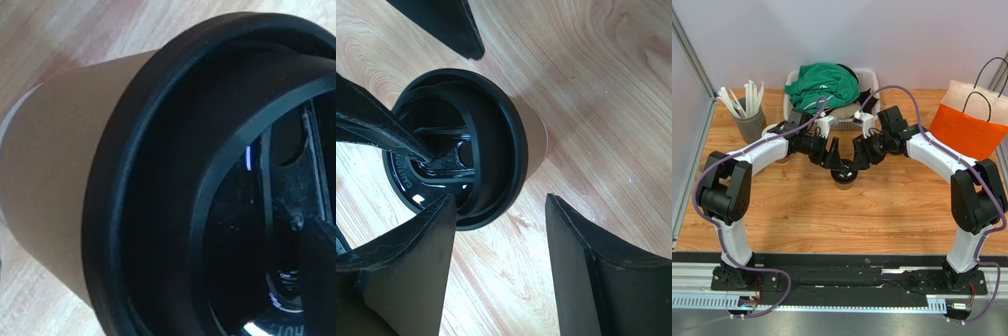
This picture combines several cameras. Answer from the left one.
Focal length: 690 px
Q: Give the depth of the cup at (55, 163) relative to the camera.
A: Somewhere near 16.0 centimetres.
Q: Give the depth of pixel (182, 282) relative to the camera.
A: Somewhere near 12.8 centimetres.
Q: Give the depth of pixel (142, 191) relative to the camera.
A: Somewhere near 13.3 centimetres.
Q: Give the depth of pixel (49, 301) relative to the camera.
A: Somewhere near 23.2 centimetres.
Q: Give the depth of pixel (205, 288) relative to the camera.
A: Somewhere near 13.1 centimetres.
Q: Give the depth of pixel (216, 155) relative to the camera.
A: Somewhere near 12.8 centimetres.
